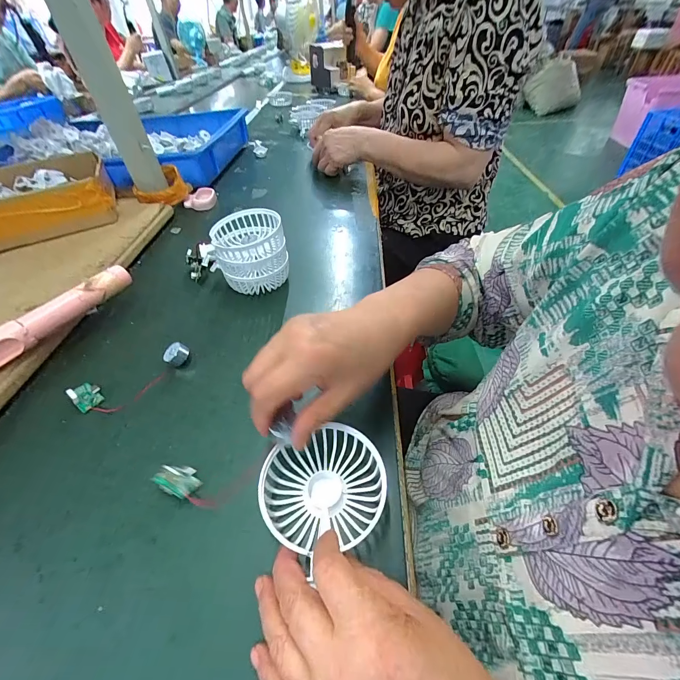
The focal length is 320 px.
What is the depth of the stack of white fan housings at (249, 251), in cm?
42.9
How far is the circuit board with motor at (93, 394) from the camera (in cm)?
32.3
